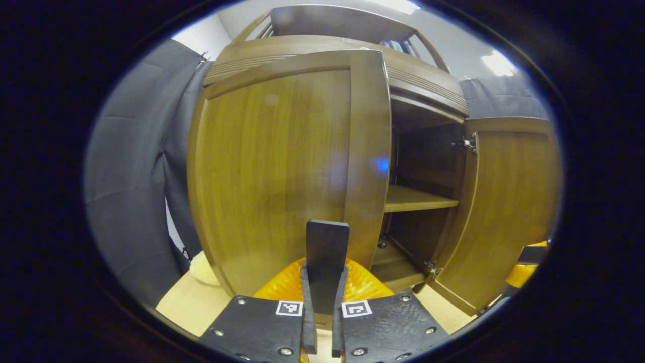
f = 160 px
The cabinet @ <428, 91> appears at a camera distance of 186 millimetres.
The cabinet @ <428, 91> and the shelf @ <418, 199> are 237 millimetres apart.
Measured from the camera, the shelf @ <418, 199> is 281 millimetres away.
